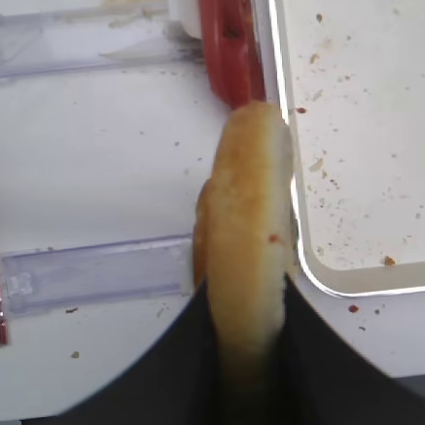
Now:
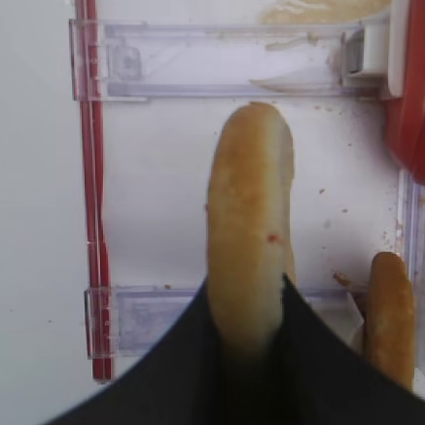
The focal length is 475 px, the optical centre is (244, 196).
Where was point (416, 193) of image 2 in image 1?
hidden
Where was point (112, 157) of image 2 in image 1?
out of view
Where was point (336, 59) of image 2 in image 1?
[169, 29]
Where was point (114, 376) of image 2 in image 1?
[8, 341]
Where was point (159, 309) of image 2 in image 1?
[44, 271]
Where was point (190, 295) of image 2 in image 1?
[70, 253]
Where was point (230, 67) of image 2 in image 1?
[80, 44]
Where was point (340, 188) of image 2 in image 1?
[192, 139]
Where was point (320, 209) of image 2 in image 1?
[177, 160]
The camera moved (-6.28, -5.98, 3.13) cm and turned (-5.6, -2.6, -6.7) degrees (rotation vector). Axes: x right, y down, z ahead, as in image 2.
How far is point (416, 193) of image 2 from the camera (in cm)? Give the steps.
In image 1: hidden, so can't triangulate
Depth by eye ~ 24.8 cm
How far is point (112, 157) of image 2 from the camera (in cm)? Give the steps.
In image 1: out of view, so can't triangulate
Depth by eye ~ 25.1 cm
